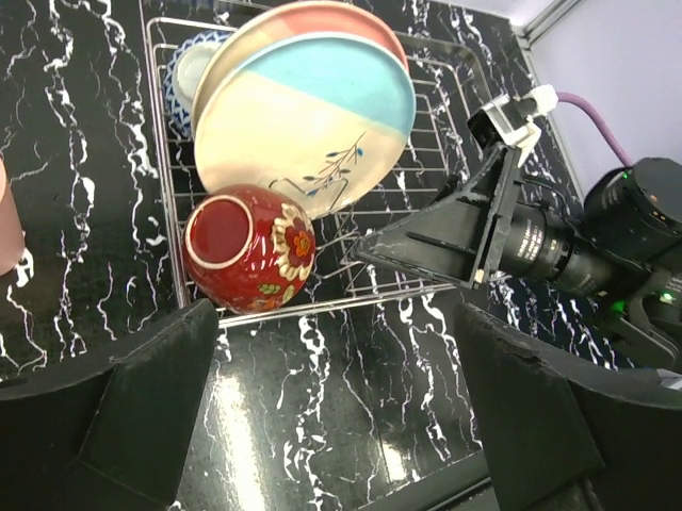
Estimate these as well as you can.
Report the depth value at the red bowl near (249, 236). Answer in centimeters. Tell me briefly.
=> The z-distance from the camera to the red bowl near (249, 236) is 31.2 centimeters.
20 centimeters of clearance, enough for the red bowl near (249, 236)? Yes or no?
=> Yes.
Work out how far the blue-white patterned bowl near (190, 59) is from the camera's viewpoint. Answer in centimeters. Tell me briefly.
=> In this image, the depth of the blue-white patterned bowl near (190, 59) is roughly 36.3 centimeters.
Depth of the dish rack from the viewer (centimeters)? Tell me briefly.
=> In camera coordinates, the dish rack has a depth of 57.7 centimeters.
